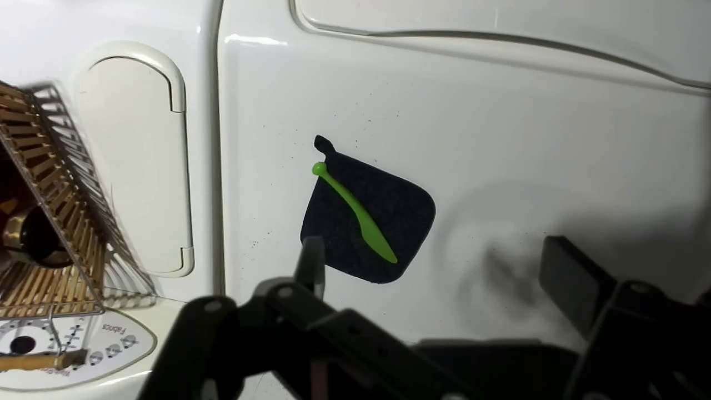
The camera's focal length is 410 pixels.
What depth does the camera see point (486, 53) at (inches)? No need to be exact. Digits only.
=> 18
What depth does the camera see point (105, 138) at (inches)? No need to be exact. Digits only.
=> 21
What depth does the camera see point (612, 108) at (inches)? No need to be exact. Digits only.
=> 18
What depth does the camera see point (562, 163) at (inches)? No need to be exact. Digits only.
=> 20
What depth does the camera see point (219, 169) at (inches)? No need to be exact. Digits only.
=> 22
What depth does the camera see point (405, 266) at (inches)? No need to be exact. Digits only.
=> 24
